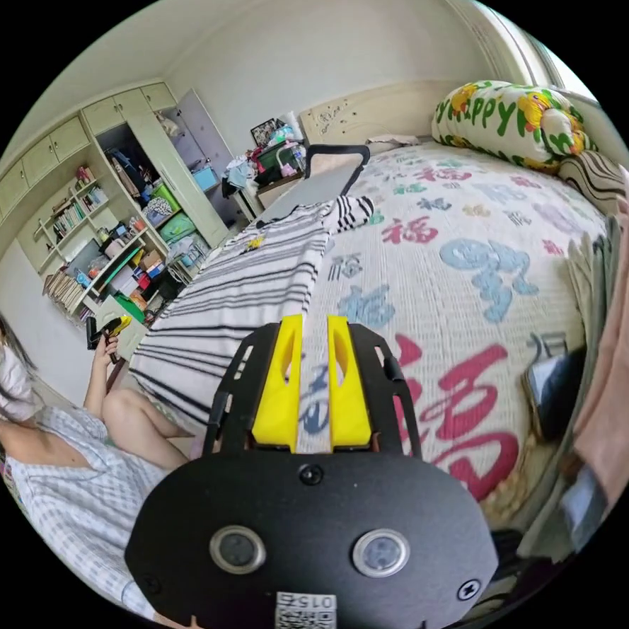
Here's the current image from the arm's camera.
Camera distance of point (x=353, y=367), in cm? 8.2 centimeters
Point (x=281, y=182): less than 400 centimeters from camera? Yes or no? yes
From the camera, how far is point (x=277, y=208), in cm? 101.8 centimeters
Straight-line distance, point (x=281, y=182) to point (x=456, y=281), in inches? 85.9 inches
